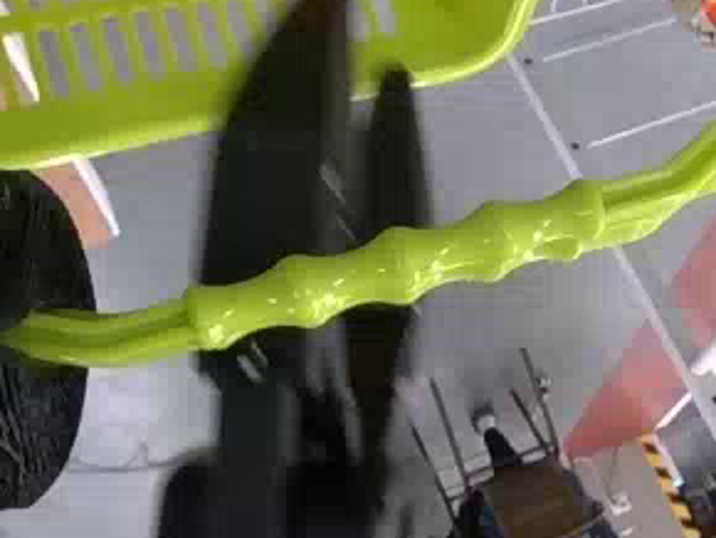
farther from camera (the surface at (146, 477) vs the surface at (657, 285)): the surface at (146, 477)
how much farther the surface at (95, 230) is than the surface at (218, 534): 150 cm
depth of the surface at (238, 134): 20 cm
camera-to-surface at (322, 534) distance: 22 cm
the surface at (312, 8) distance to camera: 22 cm
